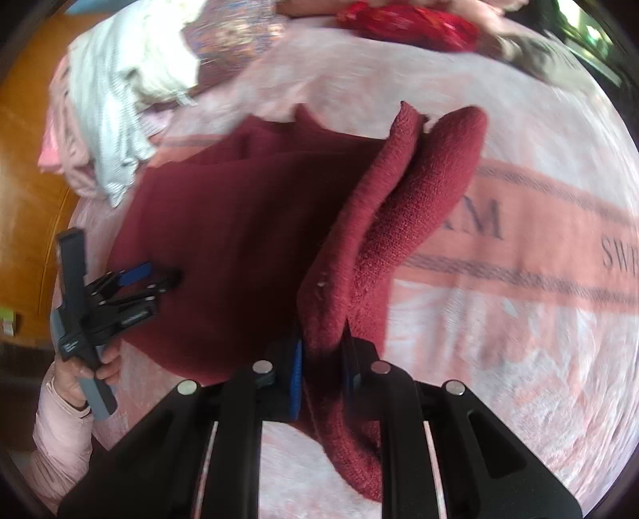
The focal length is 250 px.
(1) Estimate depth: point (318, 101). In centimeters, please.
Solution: ~28.5 centimeters
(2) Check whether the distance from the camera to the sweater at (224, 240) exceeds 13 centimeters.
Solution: Yes
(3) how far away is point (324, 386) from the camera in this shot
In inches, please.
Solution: ~4.1 inches
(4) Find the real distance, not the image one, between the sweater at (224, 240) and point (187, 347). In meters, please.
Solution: ~0.113 meters
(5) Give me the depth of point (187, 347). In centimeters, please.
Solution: ~20.7 centimeters
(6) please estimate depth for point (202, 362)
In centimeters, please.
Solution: ~19.7 centimeters
